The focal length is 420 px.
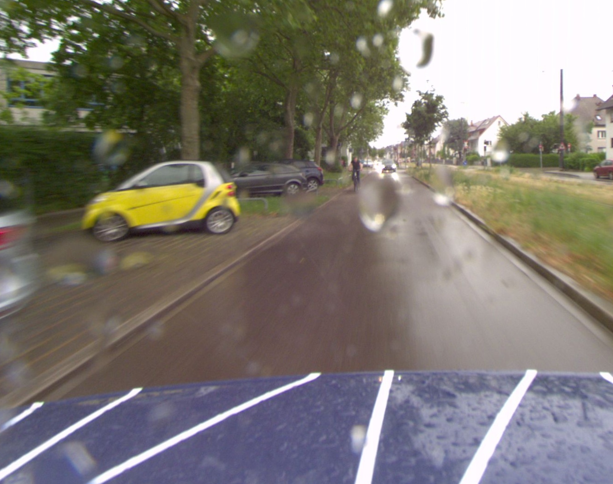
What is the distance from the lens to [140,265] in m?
7.47

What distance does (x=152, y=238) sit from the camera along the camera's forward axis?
881cm

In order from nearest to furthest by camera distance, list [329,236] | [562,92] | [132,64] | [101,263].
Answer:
[101,263], [329,236], [132,64], [562,92]

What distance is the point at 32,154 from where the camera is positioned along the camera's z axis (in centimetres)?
1235

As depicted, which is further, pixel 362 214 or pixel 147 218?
pixel 362 214

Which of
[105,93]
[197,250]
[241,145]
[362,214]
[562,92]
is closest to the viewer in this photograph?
[197,250]

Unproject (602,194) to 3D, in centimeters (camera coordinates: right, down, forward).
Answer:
(1304, -186, 1641)

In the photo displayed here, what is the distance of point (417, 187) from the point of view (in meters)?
23.1

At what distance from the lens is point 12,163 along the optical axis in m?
11.8

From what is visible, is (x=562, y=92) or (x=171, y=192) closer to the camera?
(x=171, y=192)

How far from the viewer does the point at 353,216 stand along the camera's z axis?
12.2 metres

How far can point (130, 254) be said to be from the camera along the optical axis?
8.28 metres

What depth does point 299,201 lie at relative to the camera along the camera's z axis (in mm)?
14201

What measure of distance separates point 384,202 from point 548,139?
52449mm

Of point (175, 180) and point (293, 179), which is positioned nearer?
point (175, 180)

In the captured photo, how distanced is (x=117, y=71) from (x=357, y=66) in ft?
30.6

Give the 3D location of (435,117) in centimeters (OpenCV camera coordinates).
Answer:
(878, -832, 2658)

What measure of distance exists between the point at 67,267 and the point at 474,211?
841 centimetres

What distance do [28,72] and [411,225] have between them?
2337cm

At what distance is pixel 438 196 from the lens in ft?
54.5

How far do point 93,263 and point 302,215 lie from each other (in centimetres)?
556

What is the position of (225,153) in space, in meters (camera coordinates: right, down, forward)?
(-4.32, -5.07, 24.64)

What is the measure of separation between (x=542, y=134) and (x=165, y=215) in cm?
5850
